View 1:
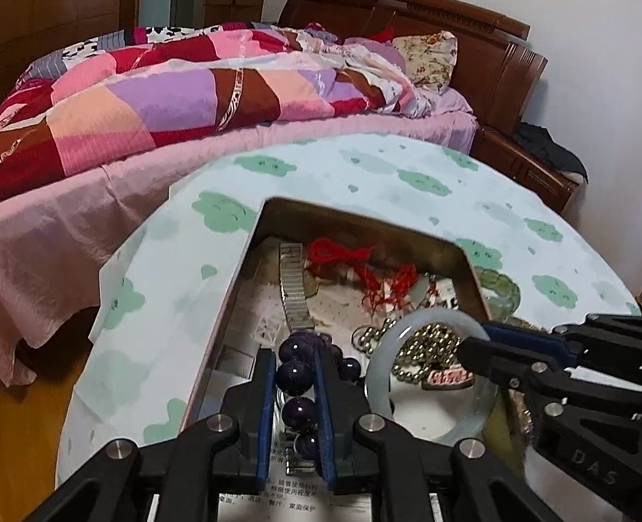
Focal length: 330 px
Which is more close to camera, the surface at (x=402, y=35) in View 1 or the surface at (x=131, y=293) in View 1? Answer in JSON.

{"value": "surface at (x=131, y=293) in View 1"}

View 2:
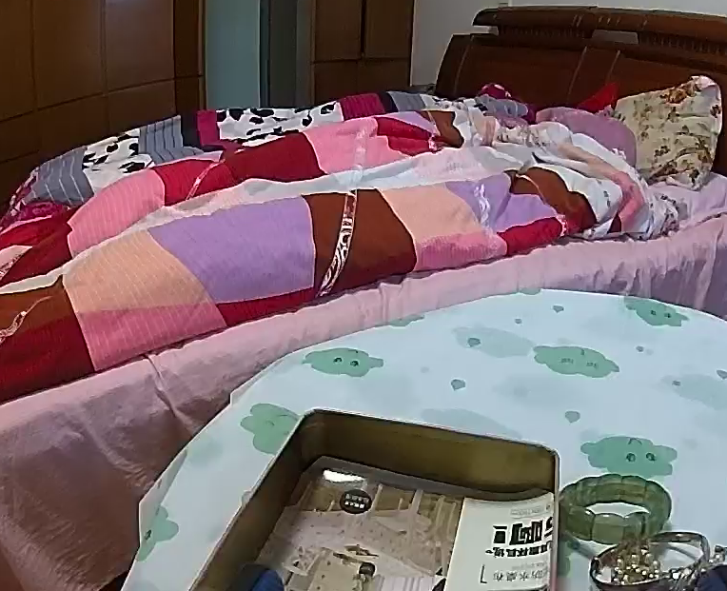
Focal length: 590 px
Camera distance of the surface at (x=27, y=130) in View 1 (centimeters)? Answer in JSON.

{"value_cm": 46.4}

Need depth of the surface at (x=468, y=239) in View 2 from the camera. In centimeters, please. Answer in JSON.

{"value_cm": 106.7}

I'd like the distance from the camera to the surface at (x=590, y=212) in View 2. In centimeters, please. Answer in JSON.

{"value_cm": 120.6}

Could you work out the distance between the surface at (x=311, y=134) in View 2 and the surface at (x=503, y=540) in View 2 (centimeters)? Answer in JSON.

{"value_cm": 111.2}

